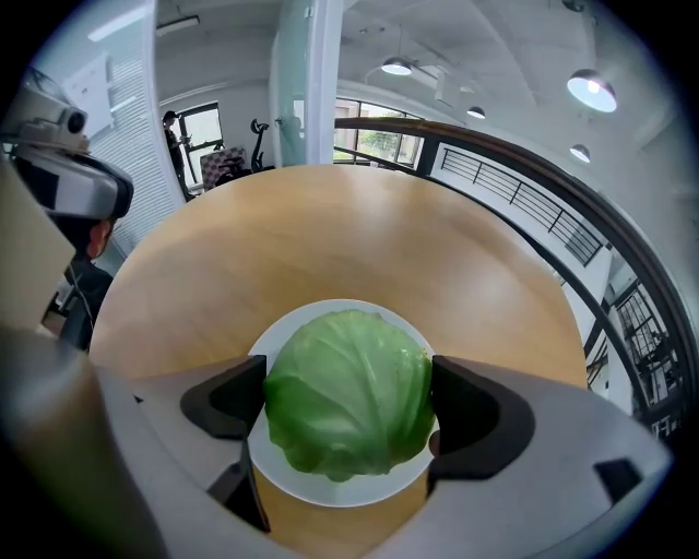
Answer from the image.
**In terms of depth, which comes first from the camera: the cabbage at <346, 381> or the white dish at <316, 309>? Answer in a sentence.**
In this photo, of the cabbage at <346, 381> and the white dish at <316, 309>, the one closer to the camera is the cabbage.

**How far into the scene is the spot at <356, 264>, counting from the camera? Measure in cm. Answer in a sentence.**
In camera coordinates, the spot at <356, 264> has a depth of 20.6 centimetres.

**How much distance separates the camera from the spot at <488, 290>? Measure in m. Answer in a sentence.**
Along the camera's viewing axis, the spot at <488, 290> is 0.185 metres out.

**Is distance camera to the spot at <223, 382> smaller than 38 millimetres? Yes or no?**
No.

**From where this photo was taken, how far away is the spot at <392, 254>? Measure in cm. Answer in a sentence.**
The spot at <392, 254> has a depth from the camera of 22.2 centimetres.

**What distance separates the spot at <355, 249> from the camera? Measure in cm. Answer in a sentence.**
The spot at <355, 249> appears at a camera distance of 22.7 centimetres.

